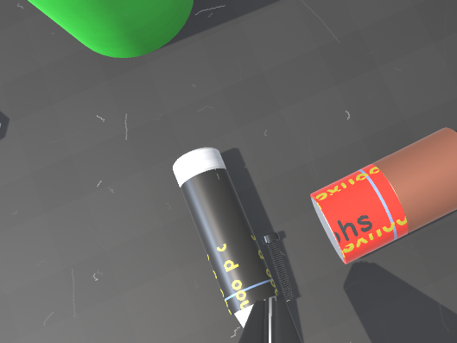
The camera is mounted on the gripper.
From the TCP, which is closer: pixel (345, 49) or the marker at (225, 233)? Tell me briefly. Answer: The marker at (225, 233) is the nearer one.
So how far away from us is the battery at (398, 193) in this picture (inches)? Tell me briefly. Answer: The battery at (398, 193) sits about 6.3 inches away.
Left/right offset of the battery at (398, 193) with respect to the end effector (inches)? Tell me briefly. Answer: Just about 1.5 inches to the right.
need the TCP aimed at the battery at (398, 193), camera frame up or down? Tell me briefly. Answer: Shift up.
